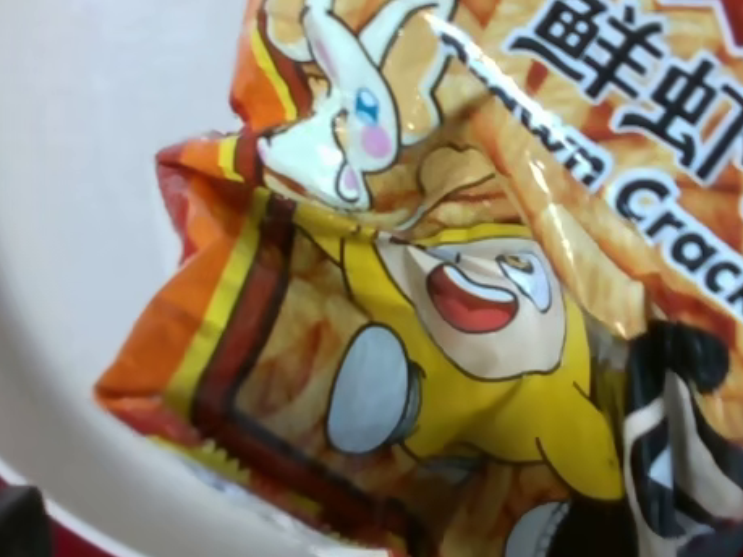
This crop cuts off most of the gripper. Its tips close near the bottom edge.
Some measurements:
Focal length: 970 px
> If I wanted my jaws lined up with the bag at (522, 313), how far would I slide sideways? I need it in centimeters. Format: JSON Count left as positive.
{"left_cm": -2.0}
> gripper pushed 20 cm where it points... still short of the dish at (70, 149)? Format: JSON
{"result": false}
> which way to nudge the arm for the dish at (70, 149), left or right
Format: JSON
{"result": "left"}
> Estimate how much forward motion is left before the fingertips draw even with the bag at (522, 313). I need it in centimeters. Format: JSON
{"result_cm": 6.8}
